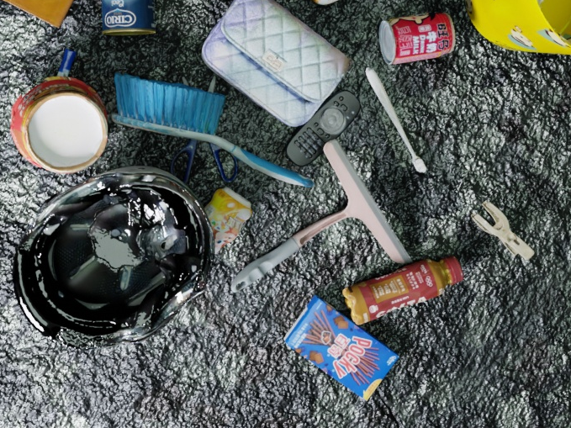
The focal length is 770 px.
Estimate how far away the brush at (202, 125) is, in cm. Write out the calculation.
Edge pixels: (115, 91), (313, 183)
Physical span across the line of sight ≈ 31.3 cm
Span in pixels = √((313 − 115)² + (183 − 91)²) = 218 px
Distance from the camera = focal length × physical span ÷ span in pixels = 770 × 31.3 ÷ 218 = 110.6 cm
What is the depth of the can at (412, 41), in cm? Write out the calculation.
Edge pixels: (379, 43), (454, 31)
Physical span across the line of sight ≈ 11.0 cm
Span in pixels = √((454 − 379)² + (43 − 31)²) = 76 px
Distance from the camera = focal length × physical span ÷ span in pixels = 770 × 11.0 ÷ 76 = 111.4 cm
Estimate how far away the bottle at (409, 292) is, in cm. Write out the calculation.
Edge pixels: (348, 307), (460, 265)
Physical span across the line of sight ≈ 17.9 cm
Span in pixels = √((460 − 348)² + (307 − 265)²) = 120 px
Distance from the camera = focal length × physical span ÷ span in pixels = 770 × 17.9 ÷ 120 = 114.9 cm
